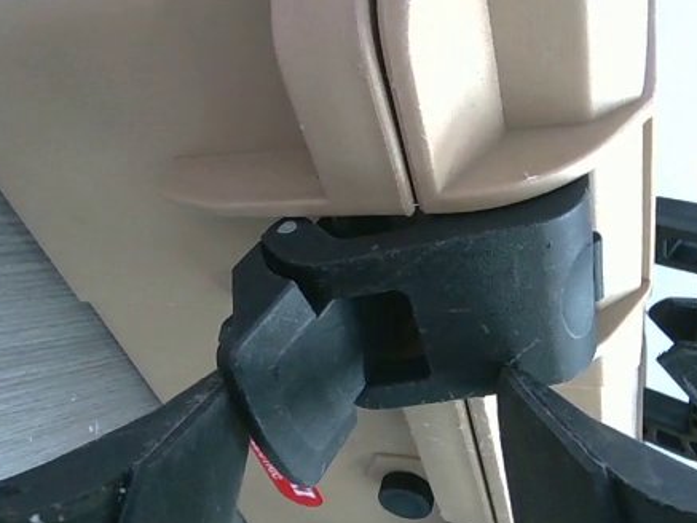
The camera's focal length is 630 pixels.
- Estimate depth: the spot at pixel <334, 357>. Answer in a sentence.
- The estimated depth of the spot at pixel <334, 357> from the camera is 13.8 cm.
- From this vantage point, how far off is the spot at pixel <136, 69>? Answer in a sentence.
- The estimated depth of the spot at pixel <136, 69> from the camera is 16.3 cm.
- does the camera sit more than 18 cm from the spot at pixel <259, 321>
(Y/N)
- N
